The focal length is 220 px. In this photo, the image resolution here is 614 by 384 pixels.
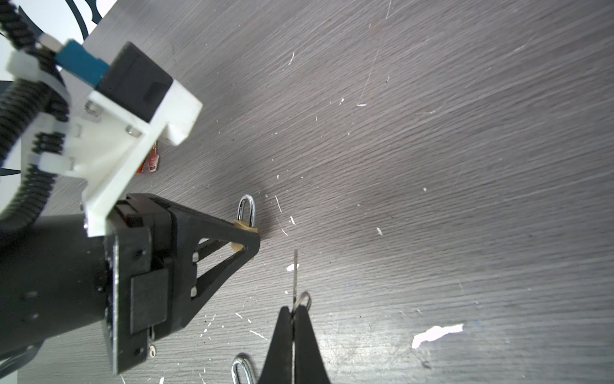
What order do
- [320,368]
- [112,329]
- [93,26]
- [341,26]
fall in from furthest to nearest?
1. [93,26]
2. [341,26]
3. [112,329]
4. [320,368]

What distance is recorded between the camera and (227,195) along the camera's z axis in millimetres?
239

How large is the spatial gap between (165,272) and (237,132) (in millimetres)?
169

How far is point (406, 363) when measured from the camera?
0.152 meters

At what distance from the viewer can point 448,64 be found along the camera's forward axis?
156mm

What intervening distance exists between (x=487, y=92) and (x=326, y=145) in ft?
0.375

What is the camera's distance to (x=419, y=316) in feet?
0.494

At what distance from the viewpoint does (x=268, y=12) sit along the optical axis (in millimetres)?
236

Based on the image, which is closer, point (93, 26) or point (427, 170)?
point (427, 170)

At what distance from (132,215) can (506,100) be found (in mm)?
235

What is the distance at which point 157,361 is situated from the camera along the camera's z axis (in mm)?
268

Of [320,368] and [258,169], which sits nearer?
[320,368]

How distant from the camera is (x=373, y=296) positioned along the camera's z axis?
16.5 cm

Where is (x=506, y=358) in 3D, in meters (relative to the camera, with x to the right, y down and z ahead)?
(0.129, 0.092, 0.129)

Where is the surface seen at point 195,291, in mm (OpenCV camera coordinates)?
(-62, 58, 137)

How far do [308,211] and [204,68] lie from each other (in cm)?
22.3

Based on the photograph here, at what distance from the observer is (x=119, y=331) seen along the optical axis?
0.095m

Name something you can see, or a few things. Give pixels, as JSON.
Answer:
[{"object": "key", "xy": [295, 282]}]
